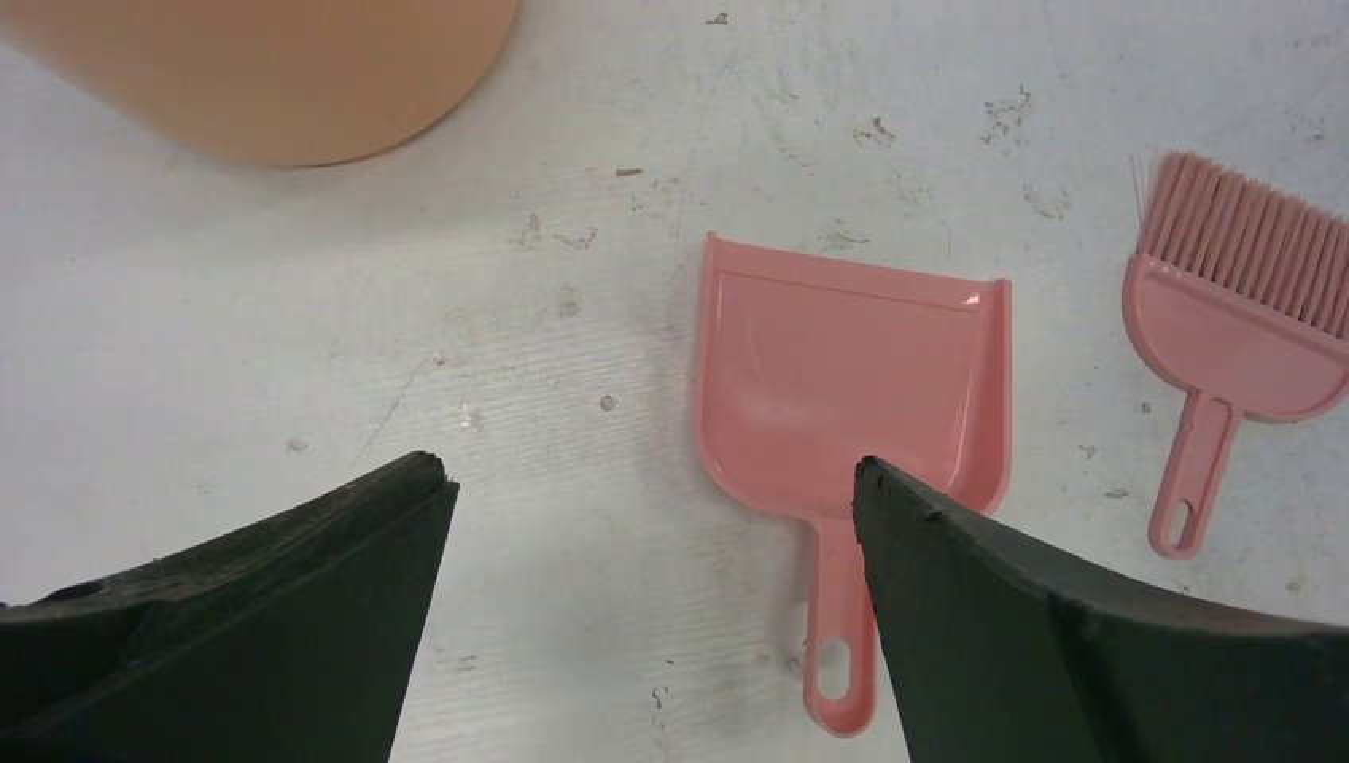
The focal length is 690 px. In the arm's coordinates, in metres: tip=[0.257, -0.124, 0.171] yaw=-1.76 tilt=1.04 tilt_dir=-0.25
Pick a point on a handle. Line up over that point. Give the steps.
Handle: pixel (1211, 417)
Going straight down, the gripper lands at: (628, 483)
Error right in the picture ≈ 0.284 m
Error up in the picture ≈ 0.033 m
Picture right, in the arm's axes = (cos(yaw), sin(yaw)) = (cos(-1.76), sin(-1.76)) = (-0.188, -0.982)
Picture up, in the arm's axes = (-sin(yaw), cos(yaw)) = (0.982, -0.188)
Move = error right × picture right + error up × picture up = 0.284 × (-0.188, -0.982) + 0.033 × (0.982, -0.188) = (-0.021, -0.285) m
New position = tip + move = (0.257, -0.124) + (-0.021, -0.285) = (0.236, -0.409) m
Distance to move = √((-0.021)² + (-0.285)²) = 0.286 m
Already lined up (within 0.02 m)? 0.286 ≥ 0.02, so no
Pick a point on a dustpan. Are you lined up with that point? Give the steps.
Dustpan: pixel (855, 353)
Going straight down, the gripper lands at: (628, 483)
Error right in the picture ≈ 0.105 m
Error up in the picture ≈ 0.061 m
Picture right, in the arm's axes = (cos(yaw), sin(yaw)) = (cos(-1.76), sin(-1.76)) = (-0.188, -0.982)
Picture up, in the arm's axes = (-sin(yaw), cos(yaw)) = (0.982, -0.188)
Move = error right × picture right + error up × picture up = 0.105 × (-0.188, -0.982) + 0.061 × (0.982, -0.188) = (0.040, -0.115) m
New position = tip + move = (0.257, -0.124) + (0.040, -0.115) = (0.297, -0.239) m
Distance to move = √(0.040² + (-0.115)²) = 0.122 m
Lined up (within 0.02 m)? 0.122 ≥ 0.02, so no
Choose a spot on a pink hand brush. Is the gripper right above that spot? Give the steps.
Pink hand brush: pixel (1238, 277)
Going straight down, the gripper lands at: (628, 483)
Error right in the picture ≈ 0.305 m
Error up in the picture ≈ 0.104 m
Picture right, in the arm's axes = (cos(yaw), sin(yaw)) = (cos(-1.76), sin(-1.76)) = (-0.188, -0.982)
Picture up, in the arm's axes = (-sin(yaw), cos(yaw)) = (0.982, -0.188)
Move = error right × picture right + error up × picture up = 0.305 × (-0.188, -0.982) + 0.104 × (0.982, -0.188) = (0.045, -0.319) m
New position = tip + move = (0.257, -0.124) + (0.045, -0.319) = (0.302, -0.443) m
Distance to move = √(0.045² + (-0.319)²) = 0.322 m
Lined up (within 0.02 m)? 0.322 ≥ 0.02, so no
